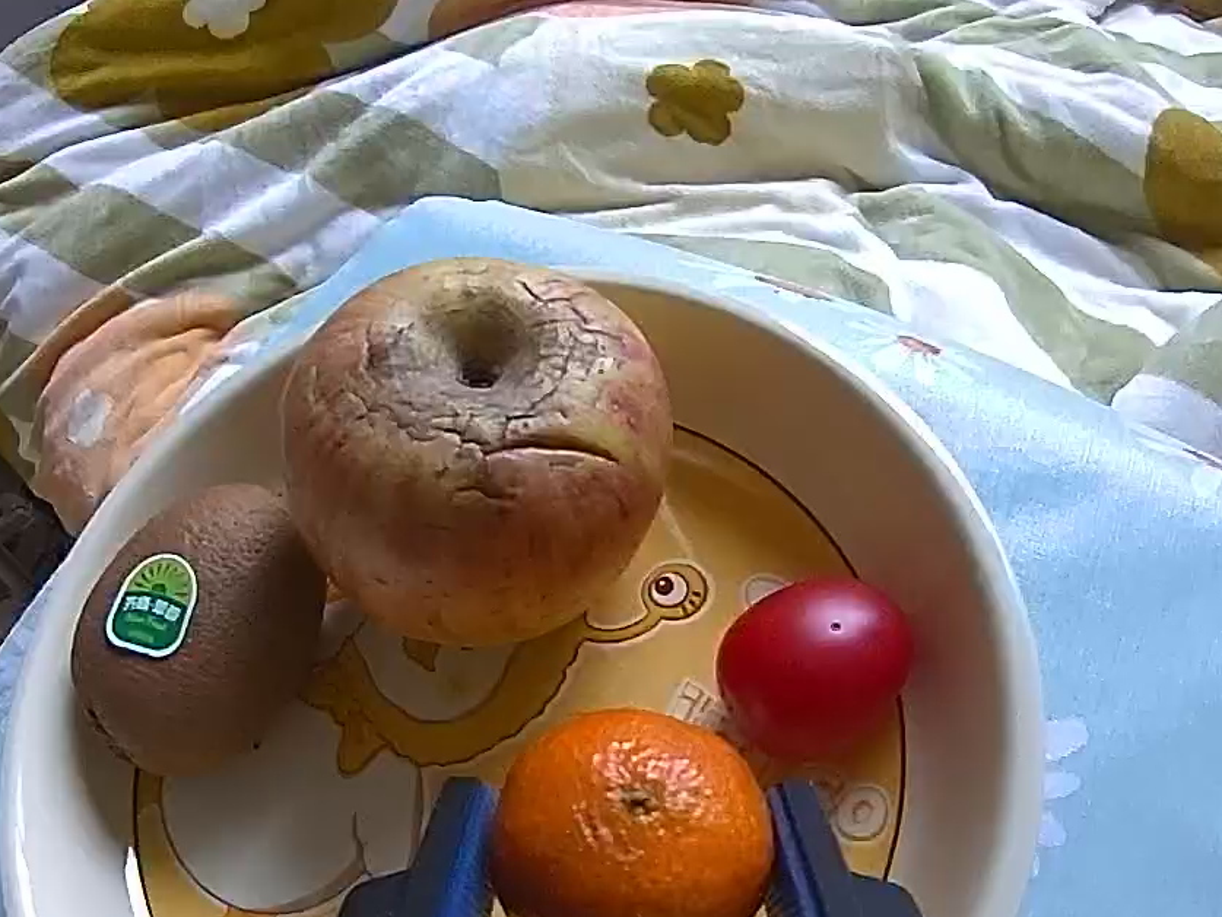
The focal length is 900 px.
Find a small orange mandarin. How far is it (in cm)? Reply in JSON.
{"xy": [631, 859], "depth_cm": 10.0}
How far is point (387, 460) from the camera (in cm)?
13.1
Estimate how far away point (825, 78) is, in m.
0.50
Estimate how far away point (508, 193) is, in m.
0.55
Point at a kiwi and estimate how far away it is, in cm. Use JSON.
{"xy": [191, 630], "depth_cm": 15.6}
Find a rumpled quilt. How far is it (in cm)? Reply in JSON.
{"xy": [768, 67], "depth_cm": 51.2}
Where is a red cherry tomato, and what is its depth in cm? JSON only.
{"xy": [816, 669], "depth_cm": 14.3}
